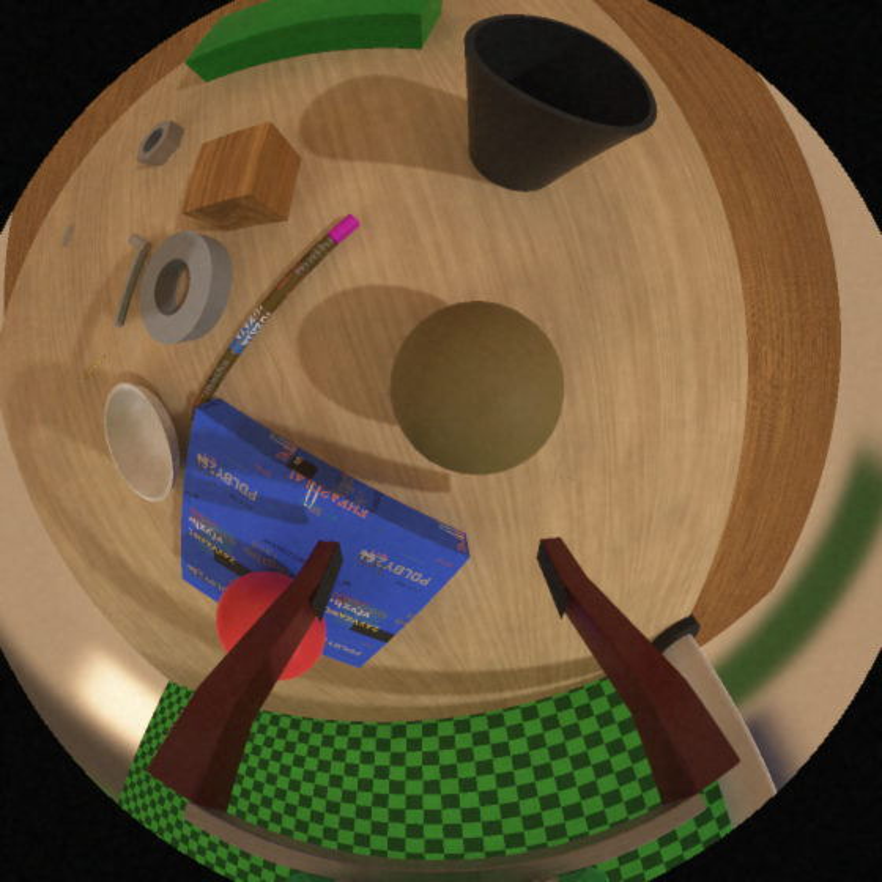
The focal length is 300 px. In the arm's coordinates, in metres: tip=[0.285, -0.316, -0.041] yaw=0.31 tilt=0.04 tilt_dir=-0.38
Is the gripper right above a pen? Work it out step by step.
Pen: at (273, 304)
Where the gripper would land: (436, 500)
Offset right in the picture ≈ -0.079 m
Offset up in the picture ≈ 0.111 m
Picture right, in the arm's axes = (cos(yaw), sin(yaw)) = (cos(0.31), sin(0.31)) = (0.952, 0.305)
Picture up, in the arm's axes = (-sin(yaw), cos(yaw)) = (-0.305, 0.952)
Move = offset right × picture right + offset up × picture up = -0.079 × (0.952, 0.305) + 0.111 × (-0.305, 0.952) = (-0.109, 0.082) m
New position = tip + move = (0.285, -0.316) + (-0.109, 0.082) = (0.176, -0.234) m
Length of the move = √((-0.109)² + 0.082²) = 0.136 m
Lined up (within 0.02 m)? 0.136 ≥ 0.02, so no
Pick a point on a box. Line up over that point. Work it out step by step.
Box: at (295, 506)
Where the gripper would land: (436, 500)
Offset right in the picture ≈ -0.074 m
Offset up in the picture ≈ 0.011 m
Picture right, in the arm's axes = (cos(yaw), sin(yaw)) = (cos(0.31), sin(0.31)) = (0.952, 0.305)
Picture up, in the arm's axes = (-sin(yaw), cos(yaw)) = (-0.305, 0.952)
Move = offset right × picture right + offset up × picture up = -0.074 × (0.952, 0.305) + 0.011 × (-0.305, 0.952) = (-0.074, -0.012) m
New position = tip + move = (0.285, -0.316) + (-0.074, -0.012) = (0.211, -0.328) m
Length of the move = √((-0.074)² + (-0.012)²) = 0.075 m
Lined up before the move (within 0.02 m)? 0.075 ≥ 0.02, so no
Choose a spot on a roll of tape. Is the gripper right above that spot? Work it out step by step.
Roll of tape: at (202, 295)
Where the gripper would land: (436, 500)
Offset right in the picture ≈ -0.117 m
Offset up in the picture ≈ 0.124 m
Picture right, in the arm's axes = (cos(yaw), sin(yaw)) = (cos(0.31), sin(0.31)) = (0.952, 0.305)
Picture up, in the arm's axes = (-sin(yaw), cos(yaw)) = (-0.305, 0.952)
Move = offset right × picture right + offset up × picture up = -0.117 × (0.952, 0.305) + 0.124 × (-0.305, 0.952) = (-0.149, 0.082) m
New position = tip + move = (0.285, -0.316) + (-0.149, 0.082) = (0.136, -0.234) m
Length of the move = √((-0.149)² + 0.082²) = 0.170 m
Lined up (within 0.02 m)? 0.170 ≥ 0.02, so no
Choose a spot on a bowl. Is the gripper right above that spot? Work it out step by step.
Bowl: at (142, 441)
Where the gripper would land: (436, 500)
Offset right in the picture ≈ -0.216 m
Offset up in the picture ≈ 0.042 m
Picture right, in the arm's axes = (cos(yaw), sin(yaw)) = (cos(0.31), sin(0.31)) = (0.952, 0.305)
Picture up, in the arm's axes = (-sin(yaw), cos(yaw)) = (-0.305, 0.952)
Move = offset right × picture right + offset up × picture up = -0.216 × (0.952, 0.305) + 0.042 × (-0.305, 0.952) = (-0.218, -0.026) m
New position = tip + move = (0.285, -0.316) + (-0.218, -0.026) = (0.067, -0.342) m
Length of the move = √((-0.218)² + (-0.026)²) = 0.220 m
Lined up (within 0.02 m)? 0.220 ≥ 0.02, so no
